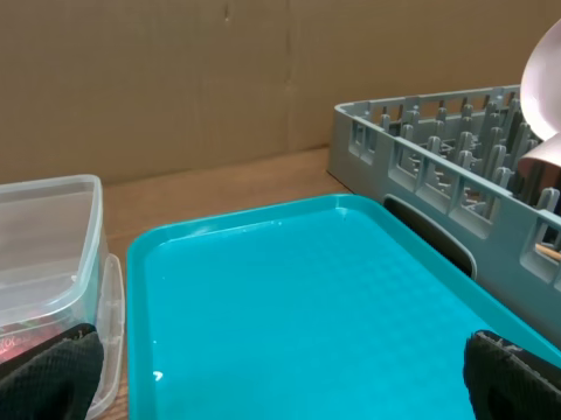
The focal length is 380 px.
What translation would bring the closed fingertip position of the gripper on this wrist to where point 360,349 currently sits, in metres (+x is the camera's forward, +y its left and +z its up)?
(0.205, -0.063, -0.077)

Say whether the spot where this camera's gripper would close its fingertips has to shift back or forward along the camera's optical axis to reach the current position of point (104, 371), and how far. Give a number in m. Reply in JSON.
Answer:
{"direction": "forward", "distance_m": 0.187}

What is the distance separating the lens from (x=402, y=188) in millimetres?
443

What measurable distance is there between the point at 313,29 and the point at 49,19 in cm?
36.4

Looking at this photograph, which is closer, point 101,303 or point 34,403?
point 34,403

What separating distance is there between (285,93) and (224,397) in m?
0.486

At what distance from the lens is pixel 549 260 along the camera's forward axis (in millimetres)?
292

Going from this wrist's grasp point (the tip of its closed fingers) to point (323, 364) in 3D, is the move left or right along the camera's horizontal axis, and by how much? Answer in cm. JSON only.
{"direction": "right", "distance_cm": 3.2}

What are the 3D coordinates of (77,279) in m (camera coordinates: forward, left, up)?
(0.226, 0.121, -0.041)

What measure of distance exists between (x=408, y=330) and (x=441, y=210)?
0.456 feet

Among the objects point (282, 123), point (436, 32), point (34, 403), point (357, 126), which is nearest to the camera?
point (34, 403)

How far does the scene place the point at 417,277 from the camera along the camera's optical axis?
376 mm

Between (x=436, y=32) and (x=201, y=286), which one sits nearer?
(x=201, y=286)

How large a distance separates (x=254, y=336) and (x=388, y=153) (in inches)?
10.86

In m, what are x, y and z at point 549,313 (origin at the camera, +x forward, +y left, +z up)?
(0.294, -0.214, -0.082)

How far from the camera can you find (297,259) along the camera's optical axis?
0.404 m

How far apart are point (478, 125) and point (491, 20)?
9.46 inches

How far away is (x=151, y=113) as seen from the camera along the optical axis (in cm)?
55.8

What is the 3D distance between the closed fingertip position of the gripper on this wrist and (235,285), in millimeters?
281

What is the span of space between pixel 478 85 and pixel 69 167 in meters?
0.786

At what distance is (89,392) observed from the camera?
0.091 m

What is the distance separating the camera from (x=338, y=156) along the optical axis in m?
0.574

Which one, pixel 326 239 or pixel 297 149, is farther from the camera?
pixel 297 149

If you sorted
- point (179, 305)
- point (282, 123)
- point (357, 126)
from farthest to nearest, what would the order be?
point (282, 123) → point (357, 126) → point (179, 305)

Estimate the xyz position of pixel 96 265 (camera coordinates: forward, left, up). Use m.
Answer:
(0.260, 0.125, -0.038)

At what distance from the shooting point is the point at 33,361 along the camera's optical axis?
7.2cm

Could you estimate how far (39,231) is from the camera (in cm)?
35.7
